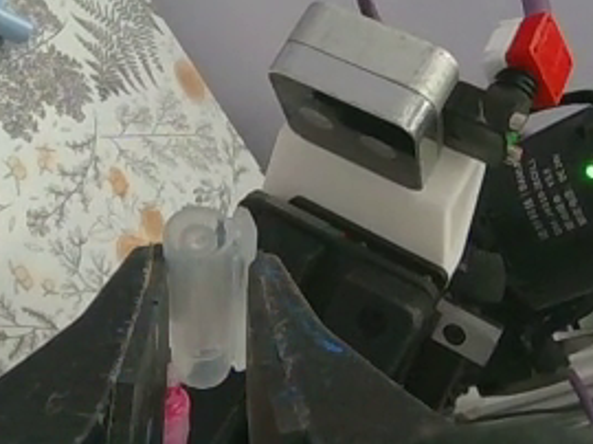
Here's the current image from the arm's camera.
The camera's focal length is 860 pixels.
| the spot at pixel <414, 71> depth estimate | 0.202 m |
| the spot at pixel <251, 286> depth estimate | 0.126 m |
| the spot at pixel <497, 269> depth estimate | 0.286 m |
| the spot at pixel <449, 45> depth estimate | 0.732 m |
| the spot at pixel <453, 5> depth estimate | 0.715 m |
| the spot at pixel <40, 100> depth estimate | 0.533 m |
